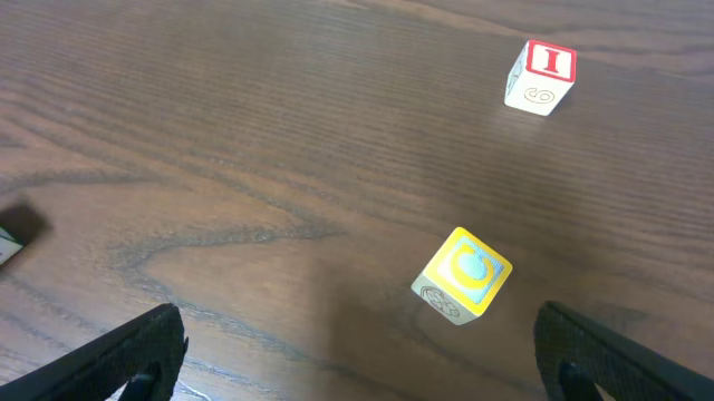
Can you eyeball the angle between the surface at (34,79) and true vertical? 90°.
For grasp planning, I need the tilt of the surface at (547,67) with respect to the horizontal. 1°.
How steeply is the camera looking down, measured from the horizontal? 64°.
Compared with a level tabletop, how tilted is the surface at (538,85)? 88°.
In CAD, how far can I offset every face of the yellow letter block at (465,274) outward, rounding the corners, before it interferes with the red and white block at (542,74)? 11.1 centimetres.
